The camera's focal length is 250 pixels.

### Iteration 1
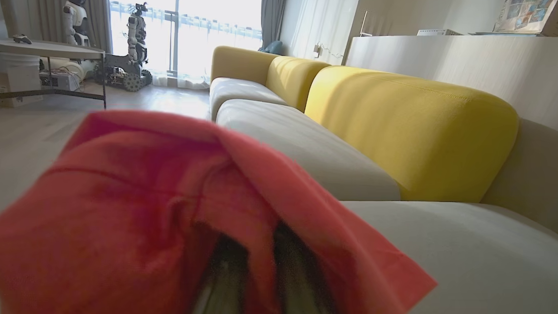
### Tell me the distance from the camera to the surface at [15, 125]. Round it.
Looks like 142 cm.

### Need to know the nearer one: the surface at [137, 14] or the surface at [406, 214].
The surface at [406, 214], I think.

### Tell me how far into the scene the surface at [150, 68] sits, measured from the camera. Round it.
Depth: 340 cm.

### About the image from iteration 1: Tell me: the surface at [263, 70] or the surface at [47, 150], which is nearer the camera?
The surface at [47, 150] is closest.


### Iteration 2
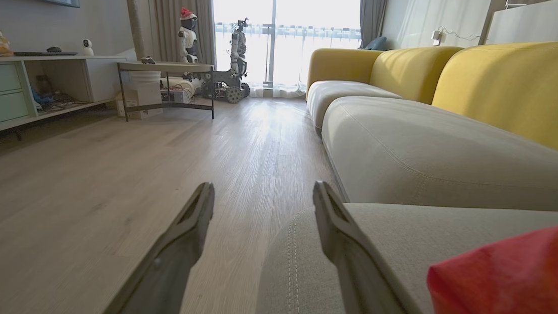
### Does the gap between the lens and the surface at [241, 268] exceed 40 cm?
yep

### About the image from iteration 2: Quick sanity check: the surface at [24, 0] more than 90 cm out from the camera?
yep

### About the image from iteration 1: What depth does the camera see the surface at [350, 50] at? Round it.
189 cm, roughly.

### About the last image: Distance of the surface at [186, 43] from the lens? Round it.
Roughly 294 cm.

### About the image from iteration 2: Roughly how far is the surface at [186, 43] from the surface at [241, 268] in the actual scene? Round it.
My estimate is 301 cm.

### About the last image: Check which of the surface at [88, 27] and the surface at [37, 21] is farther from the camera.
The surface at [88, 27] is farther.

